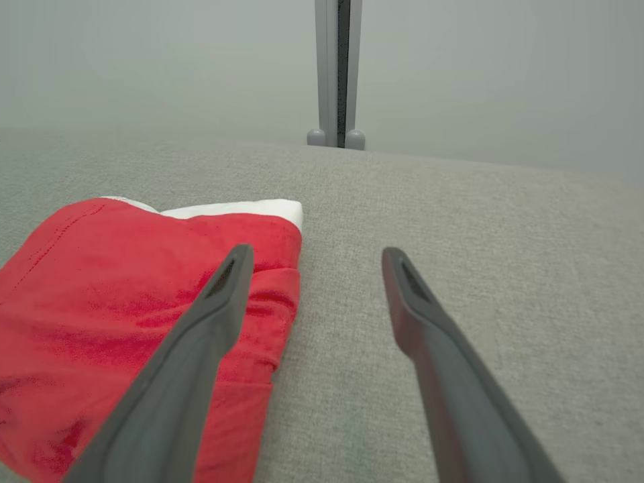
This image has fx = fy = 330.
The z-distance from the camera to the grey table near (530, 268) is 22.1 cm.
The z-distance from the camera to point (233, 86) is 62.0 cm.
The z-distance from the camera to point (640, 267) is 22.3 cm.
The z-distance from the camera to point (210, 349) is 7.5 cm.
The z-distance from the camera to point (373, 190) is 29.7 cm.
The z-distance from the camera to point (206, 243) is 19.0 cm.
